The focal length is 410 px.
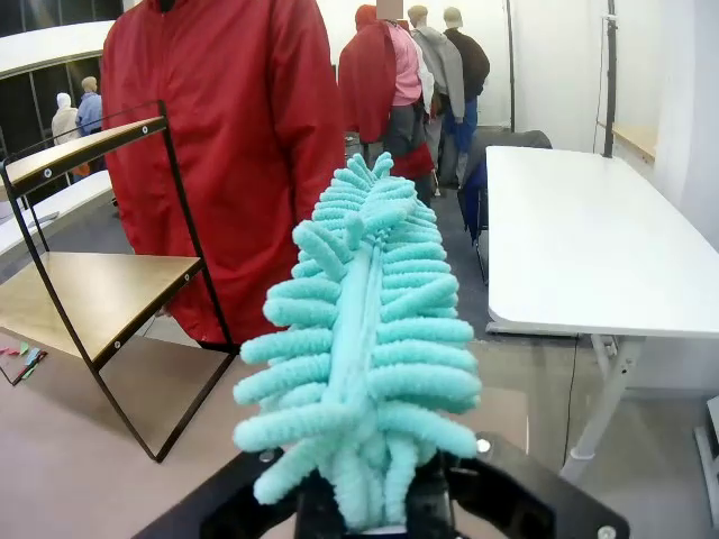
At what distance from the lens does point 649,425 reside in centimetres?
113.8

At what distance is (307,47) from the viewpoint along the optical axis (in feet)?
1.803

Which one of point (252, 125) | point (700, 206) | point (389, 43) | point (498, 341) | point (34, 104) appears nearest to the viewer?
point (252, 125)

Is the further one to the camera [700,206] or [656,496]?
[700,206]

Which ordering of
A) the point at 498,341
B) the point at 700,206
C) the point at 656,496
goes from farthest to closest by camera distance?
the point at 498,341 → the point at 700,206 → the point at 656,496

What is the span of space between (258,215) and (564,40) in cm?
361.3

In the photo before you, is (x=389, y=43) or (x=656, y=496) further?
(x=389, y=43)

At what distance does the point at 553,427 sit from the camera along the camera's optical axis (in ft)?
4.205

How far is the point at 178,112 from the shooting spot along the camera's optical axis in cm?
56.7

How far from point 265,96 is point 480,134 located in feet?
6.213

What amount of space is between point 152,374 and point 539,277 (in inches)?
25.84

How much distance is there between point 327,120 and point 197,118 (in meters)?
0.207

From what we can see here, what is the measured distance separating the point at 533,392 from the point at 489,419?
3.853ft

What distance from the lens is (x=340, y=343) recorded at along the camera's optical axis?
10.2 cm

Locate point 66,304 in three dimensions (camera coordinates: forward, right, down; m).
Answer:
(0.414, -0.369, 0.030)

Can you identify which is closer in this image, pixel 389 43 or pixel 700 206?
pixel 700 206

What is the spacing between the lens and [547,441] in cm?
123.0

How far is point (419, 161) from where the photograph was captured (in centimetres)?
242.2

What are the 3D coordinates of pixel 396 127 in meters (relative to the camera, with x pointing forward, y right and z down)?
(2.311, 0.211, -0.923)

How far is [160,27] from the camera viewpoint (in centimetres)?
52.4

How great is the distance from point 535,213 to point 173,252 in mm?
809

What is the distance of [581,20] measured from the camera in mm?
2702

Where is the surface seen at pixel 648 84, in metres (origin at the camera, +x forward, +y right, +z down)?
(2.364, 2.291, -1.561)
